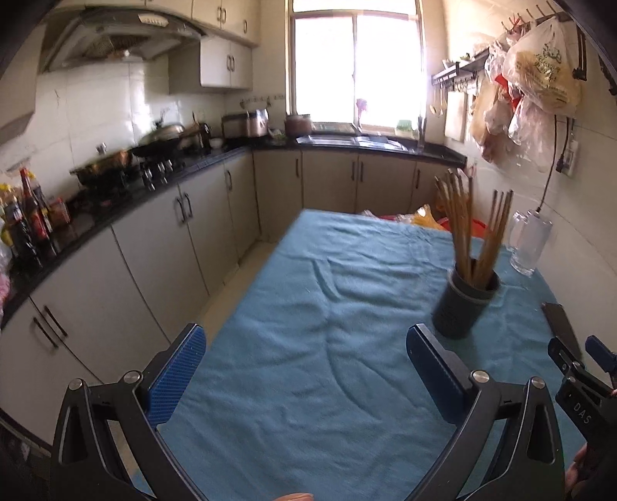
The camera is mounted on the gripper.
> At what distance from the camera does pixel 307,124 appear? No need to be exact.
1.7m
> How far back from the lens is pixel 211,106? No need to be exact.
1.6m
> Tell me which of pixel 225,145 and pixel 426,179 sits nearer to the lens.
Pixel 426,179
> Please compute the straight-line distance between pixel 171,146 and pixel 307,124. No need to be exact.
1.1m
> In the actual world, pixel 225,145 is how far from pixel 447,425? No need to be exact.
1.8m
